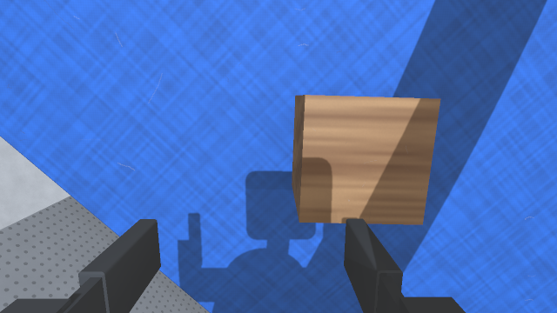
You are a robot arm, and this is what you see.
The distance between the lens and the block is 125 mm.
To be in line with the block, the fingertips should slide 49 mm to the right.
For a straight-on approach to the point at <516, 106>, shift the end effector 162 mm to the right and 57 mm up.
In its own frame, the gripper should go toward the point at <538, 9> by 165 mm to the right and 113 mm up.
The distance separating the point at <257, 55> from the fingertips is 109 mm.
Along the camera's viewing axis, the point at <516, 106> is 179 mm out.
